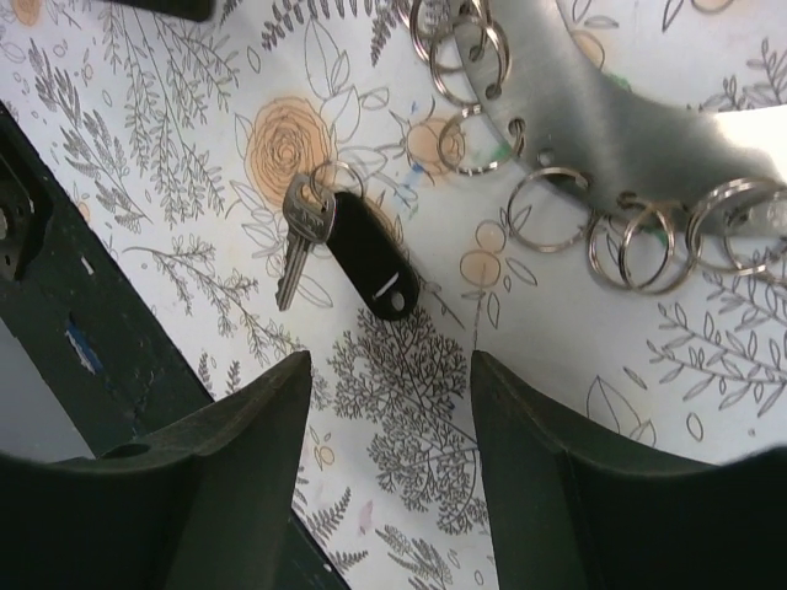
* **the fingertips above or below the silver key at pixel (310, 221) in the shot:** below
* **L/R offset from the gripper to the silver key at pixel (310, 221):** 3 cm left
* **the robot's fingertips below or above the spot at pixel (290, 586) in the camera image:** above
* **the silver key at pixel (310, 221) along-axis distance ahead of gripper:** 5 cm
